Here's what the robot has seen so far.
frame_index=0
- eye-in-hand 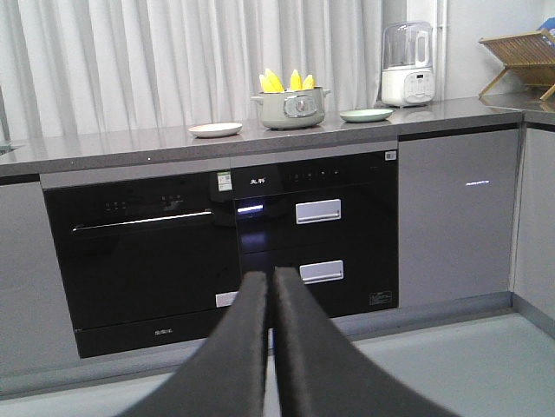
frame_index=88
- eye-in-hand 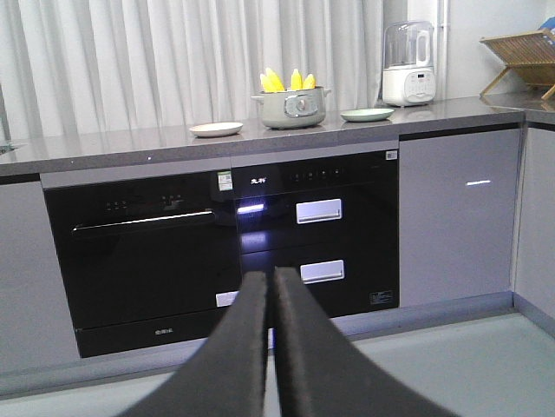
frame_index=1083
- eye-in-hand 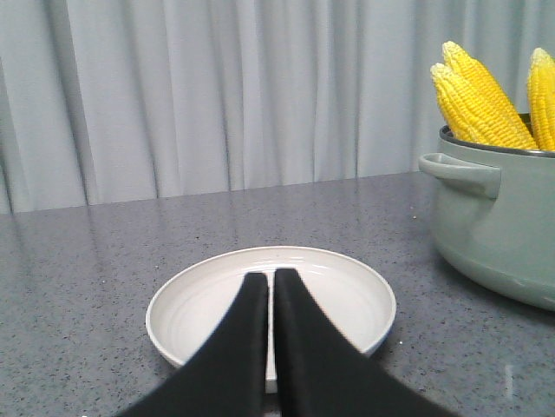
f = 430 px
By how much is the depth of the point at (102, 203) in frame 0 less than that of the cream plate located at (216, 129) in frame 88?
0.22 m.
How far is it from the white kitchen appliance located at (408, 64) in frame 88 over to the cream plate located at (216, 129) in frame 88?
Approximately 0.93 m.
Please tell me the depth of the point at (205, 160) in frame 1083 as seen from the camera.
Approximately 0.77 m.
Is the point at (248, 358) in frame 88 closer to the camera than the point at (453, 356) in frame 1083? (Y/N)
Y.
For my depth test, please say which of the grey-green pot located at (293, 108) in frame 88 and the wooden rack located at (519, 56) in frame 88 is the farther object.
The wooden rack.
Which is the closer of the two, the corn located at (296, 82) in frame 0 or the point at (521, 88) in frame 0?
The corn located at (296, 82) in frame 0.
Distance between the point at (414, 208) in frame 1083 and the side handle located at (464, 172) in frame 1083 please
Approximately 0.30 m.
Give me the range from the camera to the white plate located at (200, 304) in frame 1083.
Approximately 0.38 m.
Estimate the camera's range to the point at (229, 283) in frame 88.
Approximately 1.52 m.
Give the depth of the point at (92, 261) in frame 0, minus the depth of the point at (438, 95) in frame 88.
-0.68 m.
